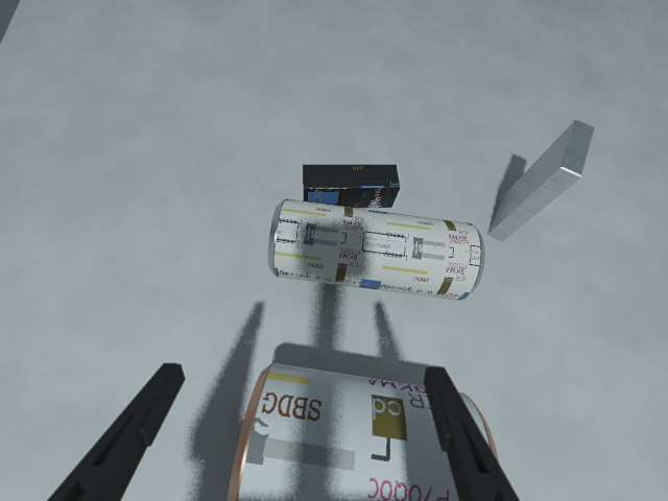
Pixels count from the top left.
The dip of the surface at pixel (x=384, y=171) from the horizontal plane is 0 deg.
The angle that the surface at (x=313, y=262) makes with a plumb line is 36 deg.
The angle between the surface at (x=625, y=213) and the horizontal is 0 deg.
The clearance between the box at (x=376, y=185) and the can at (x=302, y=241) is 15 millimetres.
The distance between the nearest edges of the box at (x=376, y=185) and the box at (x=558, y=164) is 81 millimetres.
